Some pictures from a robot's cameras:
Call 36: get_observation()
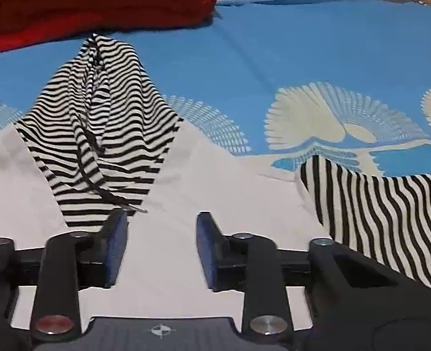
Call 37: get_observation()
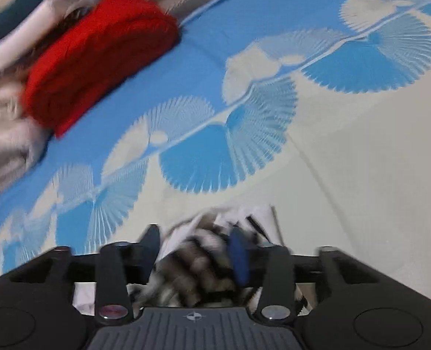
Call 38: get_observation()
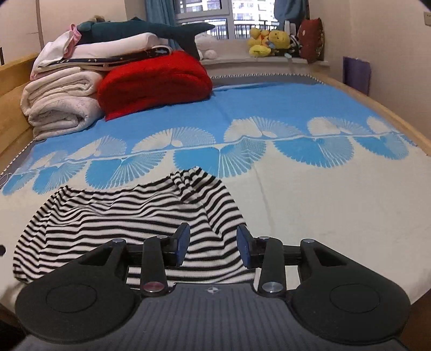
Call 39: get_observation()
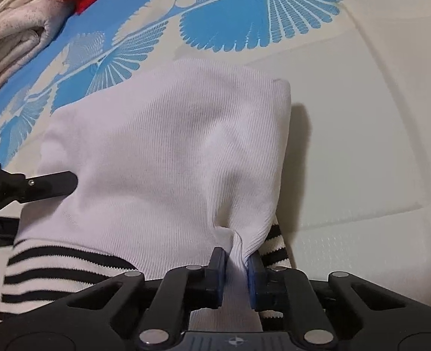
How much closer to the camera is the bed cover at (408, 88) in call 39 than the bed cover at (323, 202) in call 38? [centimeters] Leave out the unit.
19.2
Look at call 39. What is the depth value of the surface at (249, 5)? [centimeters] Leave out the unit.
31.3
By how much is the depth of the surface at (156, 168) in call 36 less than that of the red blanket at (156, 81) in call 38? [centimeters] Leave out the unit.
39.6
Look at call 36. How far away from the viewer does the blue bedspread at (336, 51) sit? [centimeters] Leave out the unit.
70.3
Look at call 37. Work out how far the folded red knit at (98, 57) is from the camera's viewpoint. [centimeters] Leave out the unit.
72.8
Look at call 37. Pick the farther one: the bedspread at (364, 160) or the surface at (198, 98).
surface at (198, 98)
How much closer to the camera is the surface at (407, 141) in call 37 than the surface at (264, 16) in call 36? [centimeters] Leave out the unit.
58.3
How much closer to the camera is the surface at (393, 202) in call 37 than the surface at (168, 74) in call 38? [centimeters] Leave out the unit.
58.0
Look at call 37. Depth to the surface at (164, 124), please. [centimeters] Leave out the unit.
54.8
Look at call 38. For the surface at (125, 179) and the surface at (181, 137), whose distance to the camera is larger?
surface at (181, 137)
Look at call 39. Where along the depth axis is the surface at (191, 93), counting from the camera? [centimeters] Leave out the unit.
16.6
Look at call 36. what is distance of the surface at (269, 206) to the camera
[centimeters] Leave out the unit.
39.6
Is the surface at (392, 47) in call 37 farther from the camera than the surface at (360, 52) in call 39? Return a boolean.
True
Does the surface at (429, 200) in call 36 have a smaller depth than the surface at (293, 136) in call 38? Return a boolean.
True
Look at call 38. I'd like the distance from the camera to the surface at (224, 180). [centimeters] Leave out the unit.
45.7
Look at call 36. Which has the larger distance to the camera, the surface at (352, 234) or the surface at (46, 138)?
surface at (46, 138)
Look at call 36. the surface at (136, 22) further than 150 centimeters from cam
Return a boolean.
False
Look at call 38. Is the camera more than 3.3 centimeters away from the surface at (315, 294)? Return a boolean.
True
